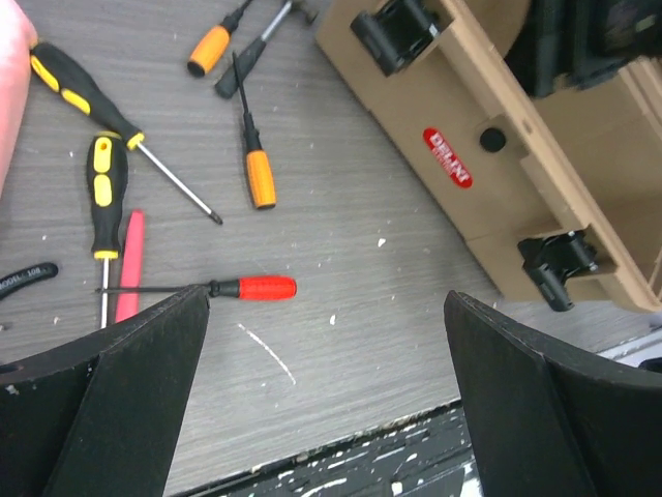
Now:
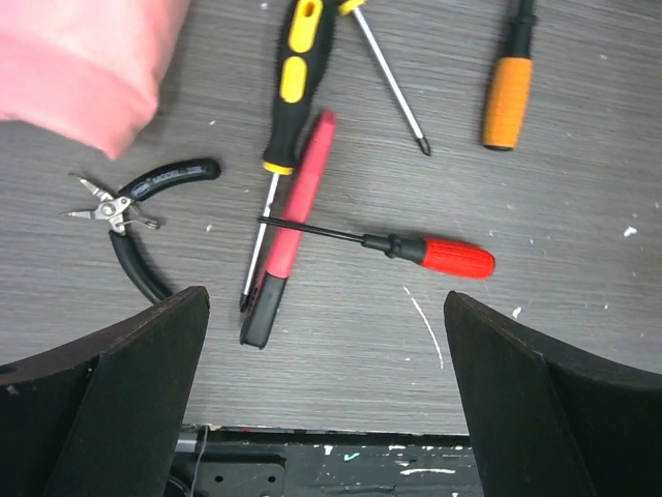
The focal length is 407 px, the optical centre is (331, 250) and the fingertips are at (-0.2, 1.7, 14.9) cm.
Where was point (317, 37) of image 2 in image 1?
[113, 160]
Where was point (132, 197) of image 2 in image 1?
out of view
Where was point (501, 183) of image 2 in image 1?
[280, 231]
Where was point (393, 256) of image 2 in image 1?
[215, 295]
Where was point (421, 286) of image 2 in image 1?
[251, 319]
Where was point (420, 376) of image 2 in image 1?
[280, 396]
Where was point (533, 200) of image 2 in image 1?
[307, 237]
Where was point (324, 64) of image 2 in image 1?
[125, 179]
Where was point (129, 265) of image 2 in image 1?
out of view
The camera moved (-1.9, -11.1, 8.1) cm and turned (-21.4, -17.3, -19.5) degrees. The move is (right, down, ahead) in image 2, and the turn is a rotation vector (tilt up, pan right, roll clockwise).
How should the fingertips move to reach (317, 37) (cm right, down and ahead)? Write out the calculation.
Match in image 1: (113, 160)
Lens distortion: small
Corrected for the turn = (113, 160) rotated by (21.4, 17.3, 19.5) degrees = (297, -59)
Disparity in y = -59 - 37 = -96 px
Pixels from centre = -59 - 250 = -309 px
Depth = (focal length * move down - pixels from centre * move ahead) / disparity = (407 * (-11.1) - (-309) * 8.1) / (-96) = (-4517.7 - (-2502.9)) / (-96) = -2014.8 / (-96) = 21.0 cm
Right of the camera = (x - centre x) * depth / focal length = (317 - 331) * 21.0 / 407 = -0.7 cm
Down from the camera = (y - centre y) * depth / focal length = (37 - 250) * 21.0 / 407 = -11.0 cm
Offset = (right, down, depth) - fingertips = (-0.7, -11.0, 21.0) - (-0.2, 1.7, 14.9) = (-0.5, -12.7, 6.1) cm
Would closing now pinch that exact spot? no
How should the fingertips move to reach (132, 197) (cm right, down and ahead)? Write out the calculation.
Match in image 1: out of view, so can't triangulate
Depth ≈ 23.9 cm
Right of the camera = (x - centre x) * depth / focal length = (132 - 331) * 23.9 / 407 = -11.7 cm
Down from the camera = (y - centre y) * depth / focal length = (197 - 250) * 23.9 / 407 = -3.1 cm
Offset = (right, down, depth) - fingertips = (-11.7, -3.1, 23.9) - (-0.2, 1.7, 14.9) = (-11.5, -4.8, 9.0) cm
Would closing now pinch that exact spot? no
